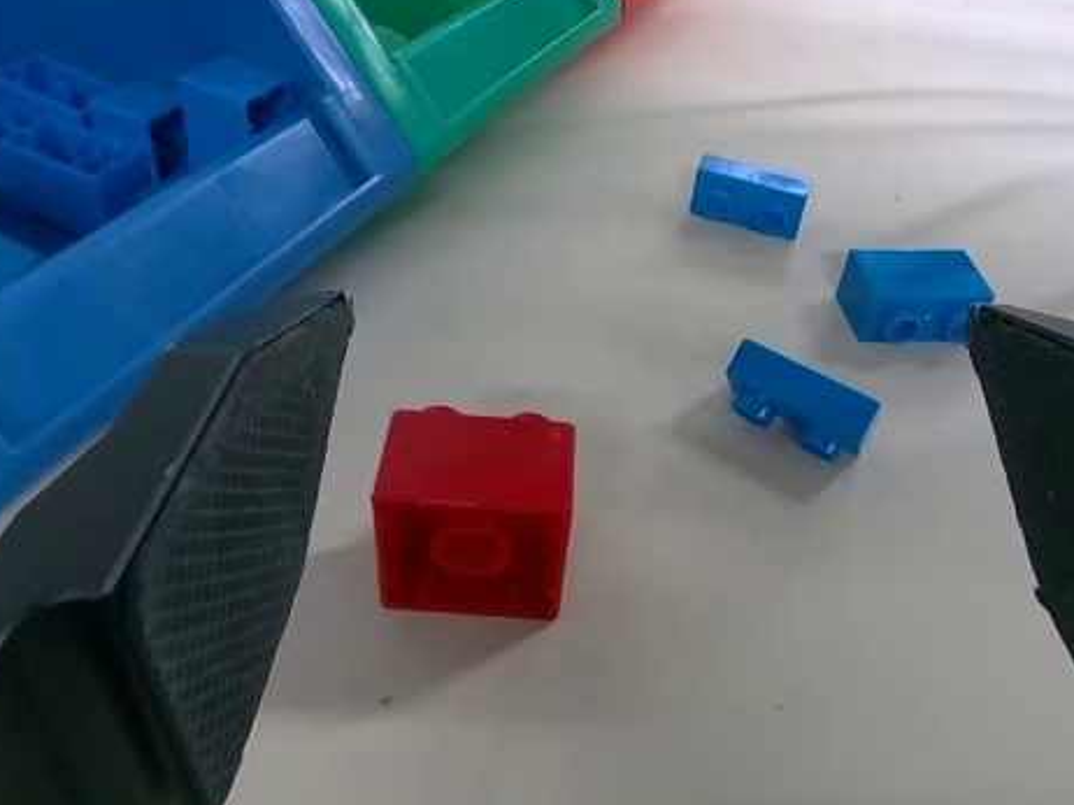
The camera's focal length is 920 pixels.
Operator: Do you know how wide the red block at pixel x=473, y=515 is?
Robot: 3.1 cm
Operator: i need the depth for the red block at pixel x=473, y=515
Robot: 14.2 cm
